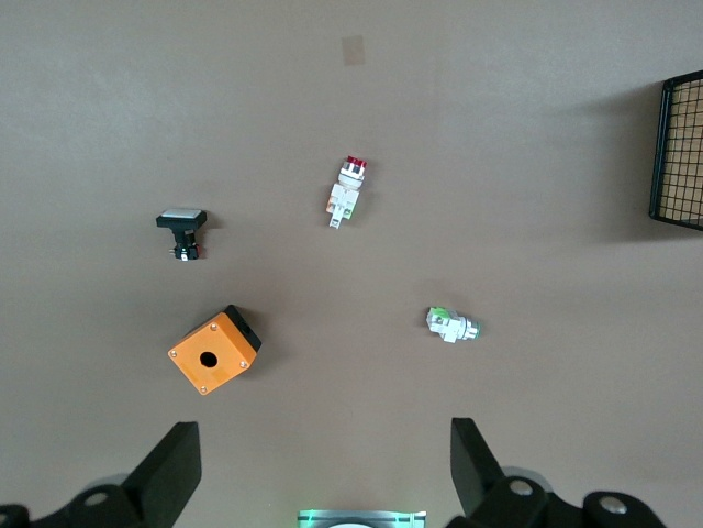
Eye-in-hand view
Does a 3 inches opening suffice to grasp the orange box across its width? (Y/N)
N.
